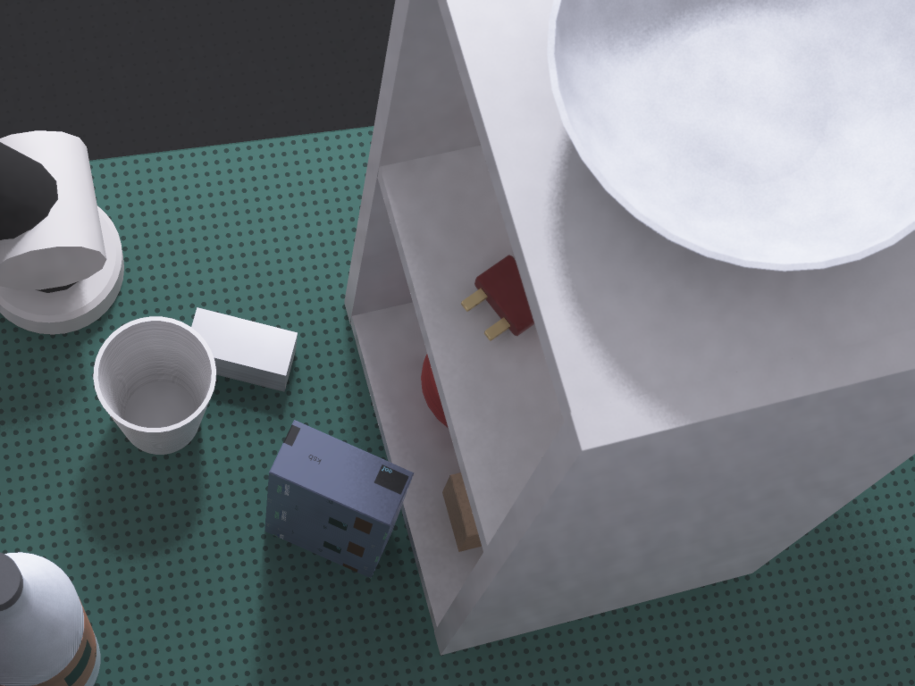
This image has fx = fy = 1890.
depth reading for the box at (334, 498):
1.2 metres
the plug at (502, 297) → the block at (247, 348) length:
0.3 metres
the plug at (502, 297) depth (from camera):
1.1 metres
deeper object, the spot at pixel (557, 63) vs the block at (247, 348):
the block at (247, 348)
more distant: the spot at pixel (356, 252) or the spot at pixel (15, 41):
the spot at pixel (15, 41)
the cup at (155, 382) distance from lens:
1.4 metres
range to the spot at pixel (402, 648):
1.3 metres
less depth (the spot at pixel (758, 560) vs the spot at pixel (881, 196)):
the spot at pixel (881, 196)
